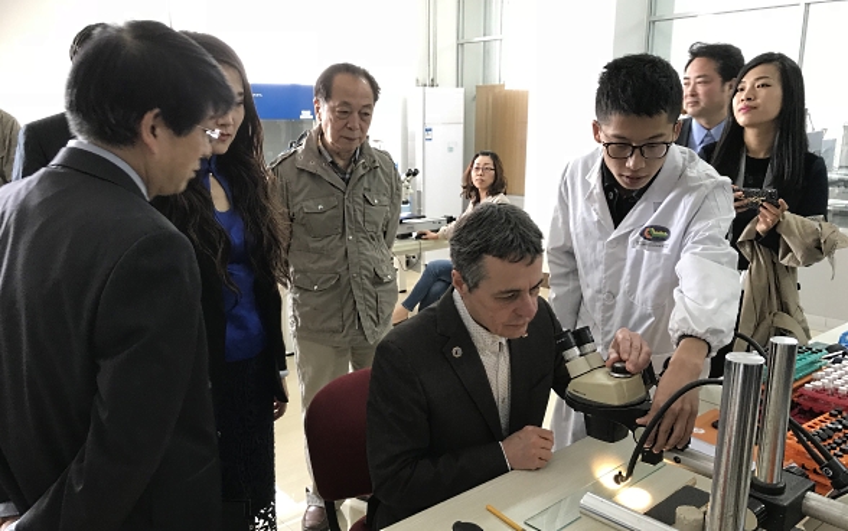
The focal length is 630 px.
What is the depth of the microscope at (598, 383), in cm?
100.1
